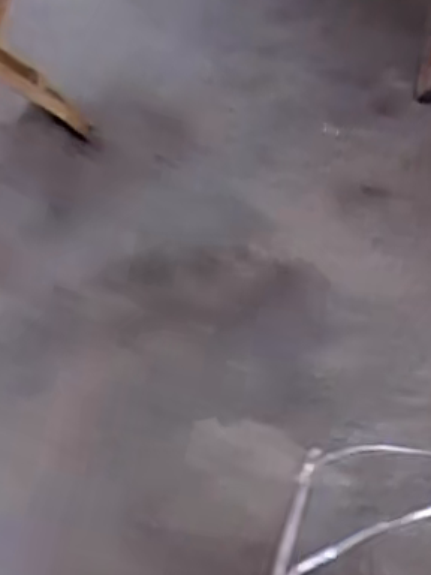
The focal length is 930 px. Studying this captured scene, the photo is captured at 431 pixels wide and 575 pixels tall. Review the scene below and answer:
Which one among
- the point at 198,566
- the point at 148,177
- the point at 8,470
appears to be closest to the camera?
the point at 198,566

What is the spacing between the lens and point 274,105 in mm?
1568

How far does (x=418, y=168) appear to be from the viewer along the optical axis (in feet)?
4.302

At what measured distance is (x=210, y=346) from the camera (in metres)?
1.116

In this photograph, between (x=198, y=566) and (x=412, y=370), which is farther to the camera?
(x=412, y=370)

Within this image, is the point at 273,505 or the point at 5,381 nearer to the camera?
the point at 273,505

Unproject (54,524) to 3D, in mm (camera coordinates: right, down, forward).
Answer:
(-170, 252, 984)

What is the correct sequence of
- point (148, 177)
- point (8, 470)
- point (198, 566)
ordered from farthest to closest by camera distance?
point (148, 177)
point (8, 470)
point (198, 566)

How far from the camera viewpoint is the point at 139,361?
1.116 meters

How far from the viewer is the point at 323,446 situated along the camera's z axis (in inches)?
38.06

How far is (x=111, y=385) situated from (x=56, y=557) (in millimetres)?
220

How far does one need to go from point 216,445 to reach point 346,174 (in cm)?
50.5

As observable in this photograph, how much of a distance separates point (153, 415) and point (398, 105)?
27.44 inches

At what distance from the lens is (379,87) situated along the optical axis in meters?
1.515

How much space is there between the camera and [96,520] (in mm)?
979

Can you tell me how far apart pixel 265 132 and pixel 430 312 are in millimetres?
502

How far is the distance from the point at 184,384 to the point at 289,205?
0.365 meters

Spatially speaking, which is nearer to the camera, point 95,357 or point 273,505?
point 273,505

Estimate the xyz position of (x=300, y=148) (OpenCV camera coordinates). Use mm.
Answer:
(131, -211, 1428)

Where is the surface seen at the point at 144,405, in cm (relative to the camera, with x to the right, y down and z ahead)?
(-8.0, 13.5, 106.2)

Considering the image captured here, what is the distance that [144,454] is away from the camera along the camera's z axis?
1.018m

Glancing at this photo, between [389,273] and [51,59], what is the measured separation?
817 millimetres

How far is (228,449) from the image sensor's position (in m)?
1.000
